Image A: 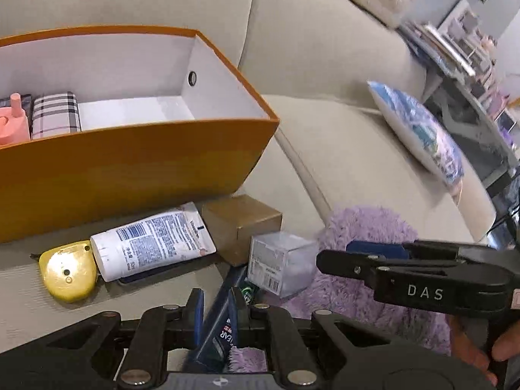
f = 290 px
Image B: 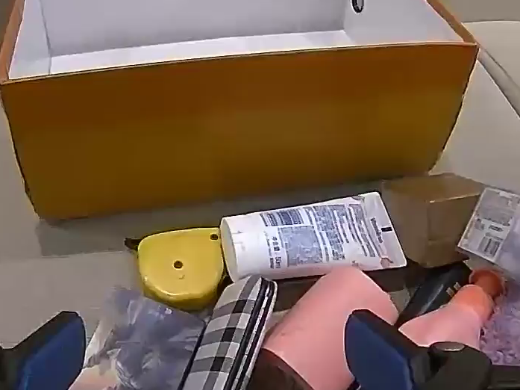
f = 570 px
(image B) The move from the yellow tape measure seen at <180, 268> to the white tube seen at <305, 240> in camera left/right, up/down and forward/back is 72 mm to the right, 16 mm up and 3 mm back.
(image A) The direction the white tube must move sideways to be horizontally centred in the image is right.
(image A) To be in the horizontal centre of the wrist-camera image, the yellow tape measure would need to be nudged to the right.
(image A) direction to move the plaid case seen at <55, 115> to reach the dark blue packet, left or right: right
